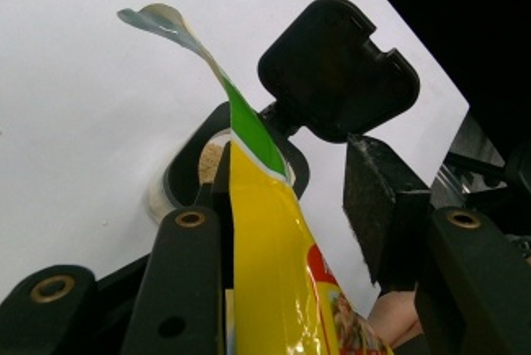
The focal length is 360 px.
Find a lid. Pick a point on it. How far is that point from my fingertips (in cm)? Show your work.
Where the fingertips would meet: pixel (299, 165), depth: about 11.2 cm
Lid: pixel (339, 69), depth: about 18.5 cm
Ahead = object depth - fingertip depth = 18.5 - 11.2 = 7.3 cm
Right of the fingertips: about 2.7 cm
Down from the fingertips: about -4.9 cm
Distance = sqrt(ahead^2 + right^2 + down^2) = sqrt(7.3^2 + 2.7^2 + (-4.9)^2) = 9.2 cm
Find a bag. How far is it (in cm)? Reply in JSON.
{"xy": [273, 257], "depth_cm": 7.5}
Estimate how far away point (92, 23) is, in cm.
26.6
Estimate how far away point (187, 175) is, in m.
0.19
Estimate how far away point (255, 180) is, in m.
0.09
